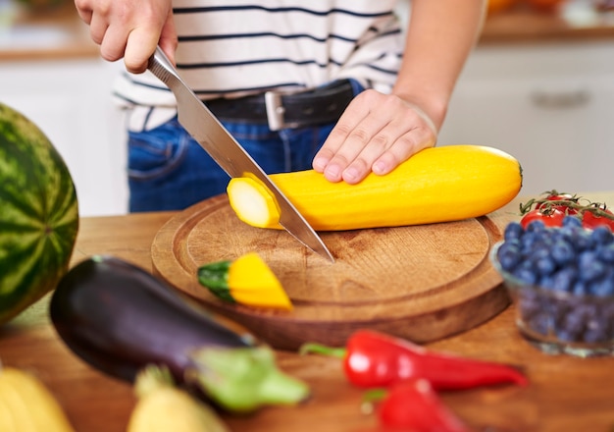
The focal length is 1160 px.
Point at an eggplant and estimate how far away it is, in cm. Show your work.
Position in the image: (165, 336)
Edge pixels: (57, 289), (306, 397)
Size in pixels = √((306 - 57)² + (397 - 289)²) = 271 px
Physical size ≈ 15.3 cm
Distance = focal length × physical size / size in pixels = 1160 × 15.3 / 271 = 65.5 cm
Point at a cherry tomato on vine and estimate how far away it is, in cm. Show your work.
Position in the image: (543, 217)
Edge pixels: (520, 220), (564, 217)
Size in pixels = √((564 - 520)² + (220 - 217)²) = 44 px
Physical size ≈ 3.1 cm
Distance = focal length × physical size / size in pixels = 1160 × 3.1 / 44 = 81.7 cm
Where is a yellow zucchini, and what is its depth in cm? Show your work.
Position in the image: (391, 191)
Edge pixels: (232, 206), (521, 177)
Size in pixels = √((521 - 232)² + (206 - 177)²) = 290 px
Physical size ≈ 21.3 cm
Distance = focal length × physical size / size in pixels = 1160 × 21.3 / 290 = 85.2 cm
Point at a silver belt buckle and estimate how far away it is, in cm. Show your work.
Position in the image: (279, 108)
Edge pixels: (270, 129), (288, 90)
Size in pixels = √((288 - 270)² + (129 - 90)²) = 43 px
Physical size ≈ 3.6 cm
Distance = focal length × physical size / size in pixels = 1160 × 3.6 / 43 = 97.1 cm
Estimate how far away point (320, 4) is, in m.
0.991
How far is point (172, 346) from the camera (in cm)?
64.0
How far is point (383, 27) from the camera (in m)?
1.037
